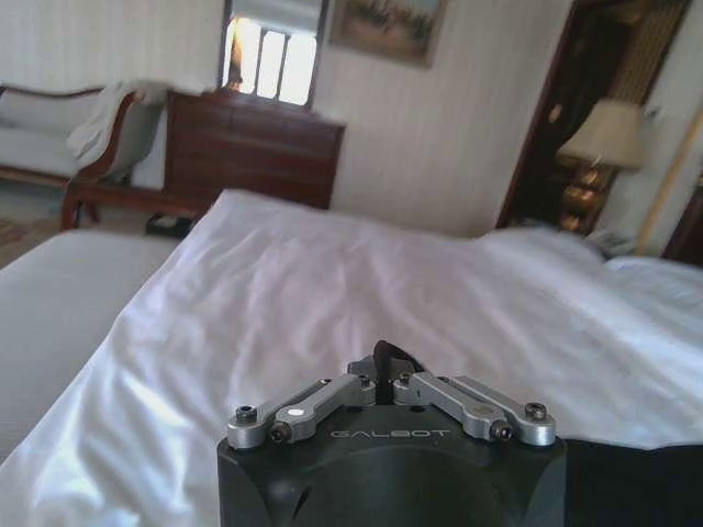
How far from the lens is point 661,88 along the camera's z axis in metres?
2.274

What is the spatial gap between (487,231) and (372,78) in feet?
5.238

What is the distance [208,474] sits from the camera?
48.3cm

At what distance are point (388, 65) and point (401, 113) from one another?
0.357 metres

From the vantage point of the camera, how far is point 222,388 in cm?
60.9

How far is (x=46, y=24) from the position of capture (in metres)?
2.803

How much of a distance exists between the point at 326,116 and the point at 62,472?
3118 mm

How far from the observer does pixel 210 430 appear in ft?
1.762

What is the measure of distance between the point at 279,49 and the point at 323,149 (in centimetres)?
80.4

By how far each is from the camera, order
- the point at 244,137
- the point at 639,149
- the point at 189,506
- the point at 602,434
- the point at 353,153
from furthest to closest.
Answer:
1. the point at 353,153
2. the point at 244,137
3. the point at 639,149
4. the point at 602,434
5. the point at 189,506

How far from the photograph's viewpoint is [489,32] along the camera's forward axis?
3.178 meters

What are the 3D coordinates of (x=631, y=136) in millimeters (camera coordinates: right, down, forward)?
(1462, -691, 2255)

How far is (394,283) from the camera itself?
3.632 feet

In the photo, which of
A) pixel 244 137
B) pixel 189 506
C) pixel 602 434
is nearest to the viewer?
pixel 189 506

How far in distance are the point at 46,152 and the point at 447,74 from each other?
272.3cm

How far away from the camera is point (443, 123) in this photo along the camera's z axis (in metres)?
3.384

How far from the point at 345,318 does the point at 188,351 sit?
31.7 cm

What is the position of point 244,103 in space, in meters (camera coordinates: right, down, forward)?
(-0.691, -1.053, 2.762)

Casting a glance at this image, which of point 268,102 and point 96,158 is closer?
point 96,158

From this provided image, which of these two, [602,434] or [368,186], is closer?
[602,434]

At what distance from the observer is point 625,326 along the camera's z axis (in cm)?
107.0

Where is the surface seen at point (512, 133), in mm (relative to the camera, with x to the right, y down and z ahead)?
(1291, -1090, 3482)
